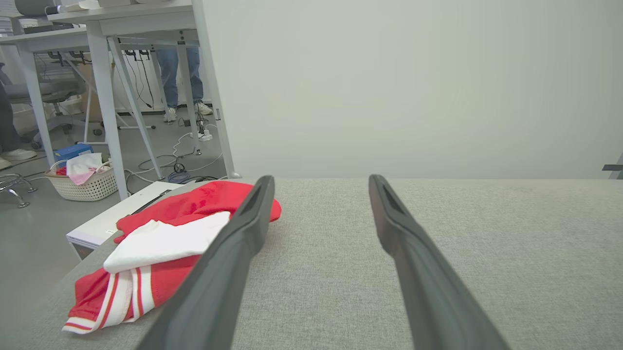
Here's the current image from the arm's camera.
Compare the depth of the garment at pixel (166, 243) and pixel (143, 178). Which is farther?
pixel (143, 178)

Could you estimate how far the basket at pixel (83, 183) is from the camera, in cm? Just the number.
106.4

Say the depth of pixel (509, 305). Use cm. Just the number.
22.1

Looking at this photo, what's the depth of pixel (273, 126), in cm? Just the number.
70.6

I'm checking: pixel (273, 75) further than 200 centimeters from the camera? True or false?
False.

